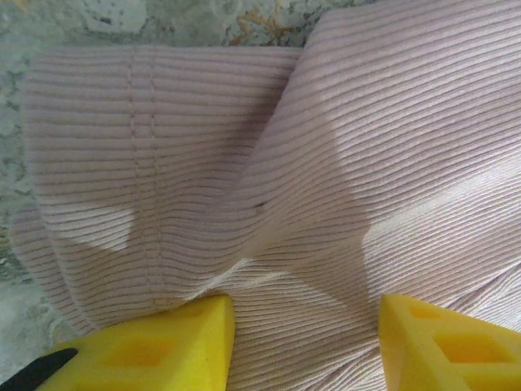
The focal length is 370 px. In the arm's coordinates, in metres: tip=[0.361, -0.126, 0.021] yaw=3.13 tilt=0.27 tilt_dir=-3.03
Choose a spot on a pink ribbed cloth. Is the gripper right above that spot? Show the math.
Pink ribbed cloth: at (408, 154)
Where the gripper would land: (305, 315)
Gap right in the picture ≈ 0.023 m
Gap up in the picture ≈ 0.042 m
Picture right, in the arm's axes = (cos(yaw), sin(yaw)) = (cos(3.13), sin(3.13)) = (-1.000, 0.012)
Picture up, in the arm's axes = (-sin(yaw), cos(yaw)) = (-0.012, -1.000)
Move = gap right · picture right + gap up · picture up = 0.023 · (-1.000, 0.012) + 0.042 · (-0.012, -1.000) = (-0.024, -0.042) m
Target = tip + move = (0.361, -0.126) + (-0.024, -0.042) = (0.337, -0.168) m
Length of the move = √((-0.024)² + (-0.042)²) = 0.048 m
Lined up (within 0.02 m)? 0.048 ≥ 0.02, so no
